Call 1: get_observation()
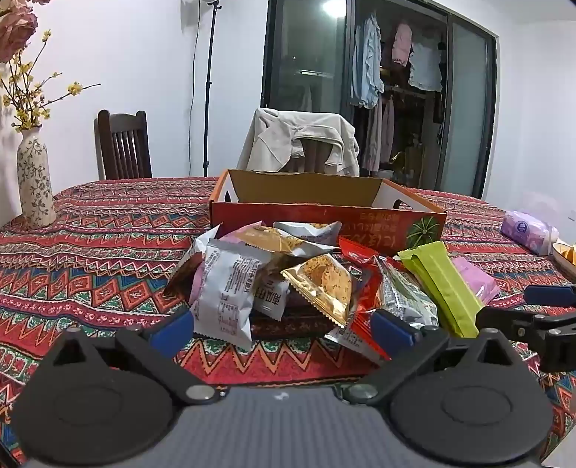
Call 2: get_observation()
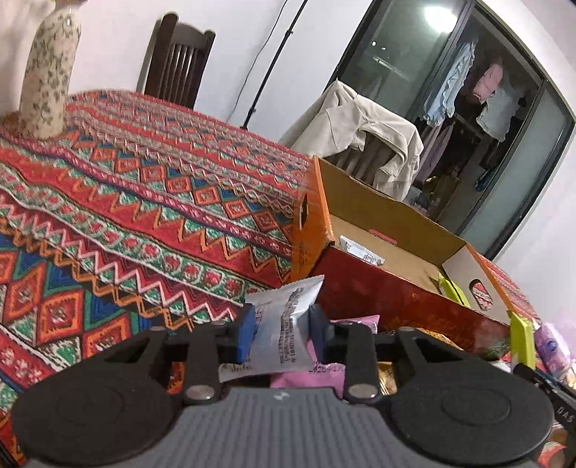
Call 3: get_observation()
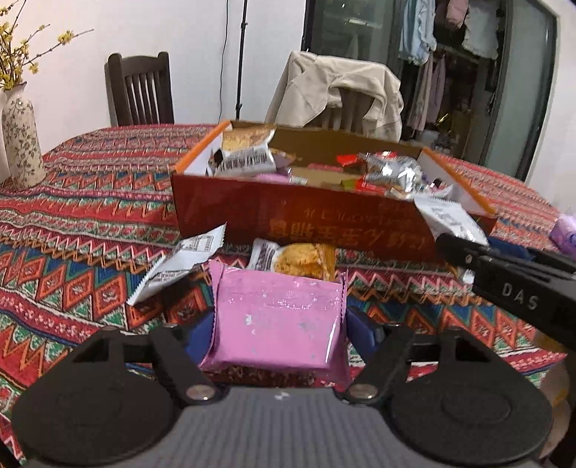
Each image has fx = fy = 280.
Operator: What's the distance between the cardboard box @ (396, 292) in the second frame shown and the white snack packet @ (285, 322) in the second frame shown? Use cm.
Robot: approx. 11.7 cm
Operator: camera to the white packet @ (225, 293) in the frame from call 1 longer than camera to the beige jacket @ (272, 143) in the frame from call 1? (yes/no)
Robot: no
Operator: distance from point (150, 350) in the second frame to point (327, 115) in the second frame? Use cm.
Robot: approx. 112.5 cm
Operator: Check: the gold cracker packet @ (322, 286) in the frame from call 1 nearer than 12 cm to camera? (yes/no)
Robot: no
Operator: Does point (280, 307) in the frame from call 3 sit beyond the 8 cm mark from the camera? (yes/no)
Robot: yes
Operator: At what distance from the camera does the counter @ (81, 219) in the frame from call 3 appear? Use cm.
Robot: approx. 26.8 cm
